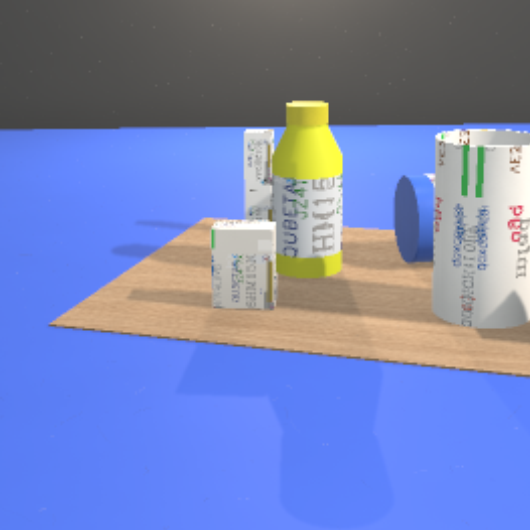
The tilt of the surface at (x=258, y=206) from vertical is 0°.
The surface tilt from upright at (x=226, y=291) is 0°.
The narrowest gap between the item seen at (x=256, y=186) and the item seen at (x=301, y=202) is 0.064 m.
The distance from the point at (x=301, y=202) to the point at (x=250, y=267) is 0.076 m.
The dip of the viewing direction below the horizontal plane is 17°.
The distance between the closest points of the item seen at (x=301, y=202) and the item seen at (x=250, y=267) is 0.048 m.
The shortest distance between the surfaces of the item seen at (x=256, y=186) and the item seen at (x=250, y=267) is 0.154 m.
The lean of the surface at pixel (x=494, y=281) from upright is 1°.
